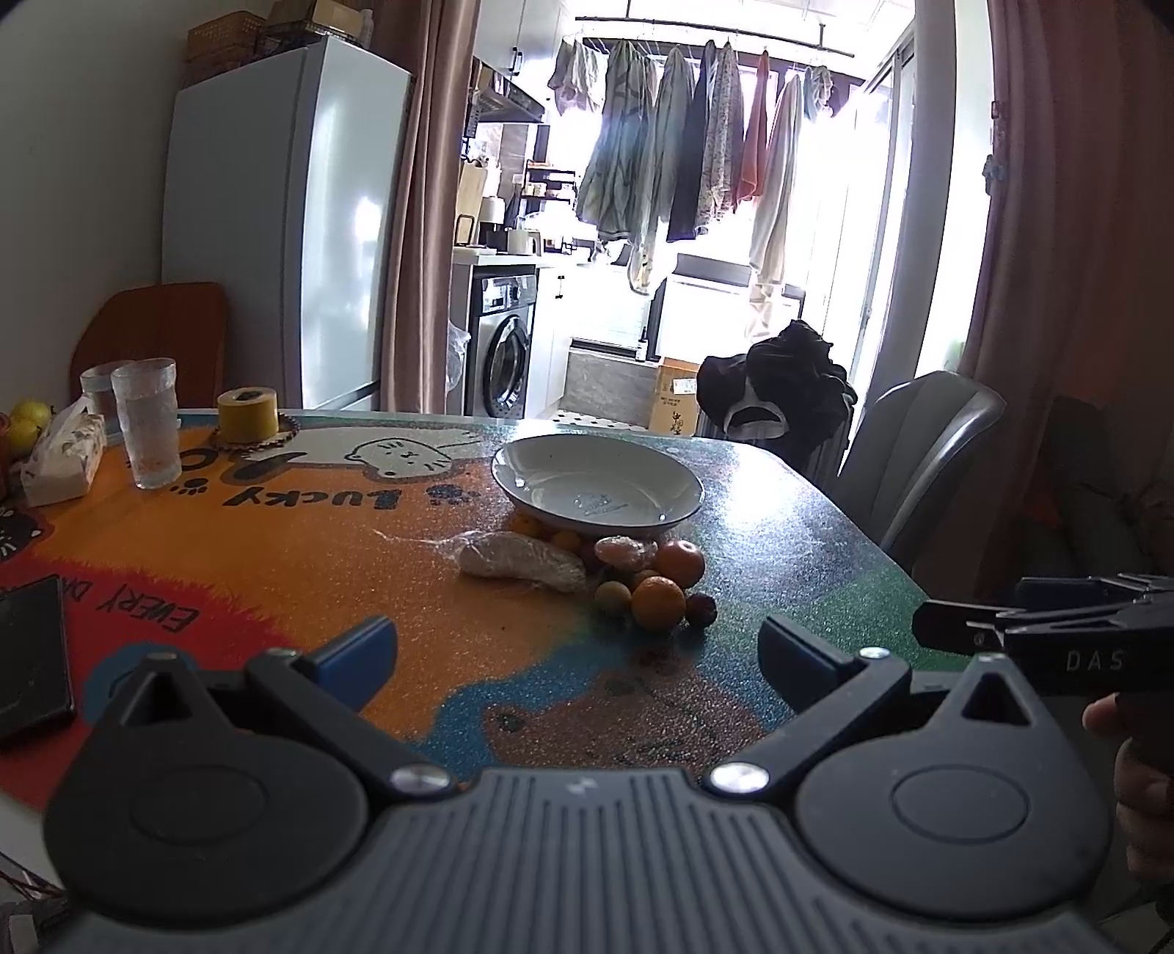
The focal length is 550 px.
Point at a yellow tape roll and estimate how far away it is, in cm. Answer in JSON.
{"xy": [246, 409], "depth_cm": 56.2}
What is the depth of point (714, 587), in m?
0.44
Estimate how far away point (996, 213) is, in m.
0.86
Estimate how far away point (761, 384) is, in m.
1.41
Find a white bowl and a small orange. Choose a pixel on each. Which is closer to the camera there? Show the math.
White bowl: at (588, 485), depth ≈ 56.7 cm
Small orange: at (658, 601), depth ≈ 36.5 cm
Compare the depths: 36.5 < 56.7
Closer: small orange
